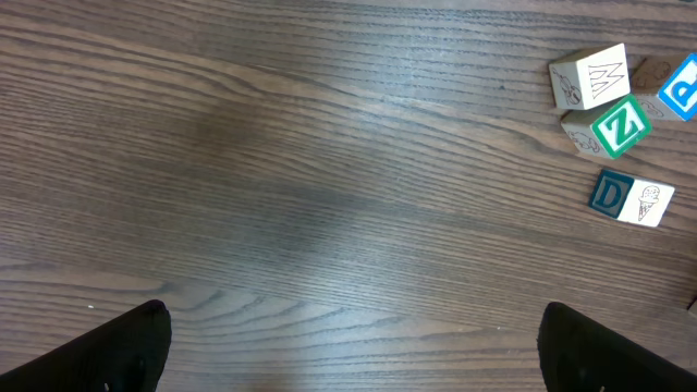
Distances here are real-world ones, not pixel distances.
point [536, 98] distance from point [466, 85] = 50 mm
point [53, 61] distance from point [118, 346] = 226 mm
point [497, 113] distance from point [121, 161] = 254 mm
sensor-to-point [118, 346] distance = 70 mm
extra camera distance point [660, 315] compared to point [466, 85] = 64 mm
point [53, 61] depth (from camera) = 213 mm
point [536, 98] camera depth = 239 mm
point [121, 161] range from camera = 233 mm
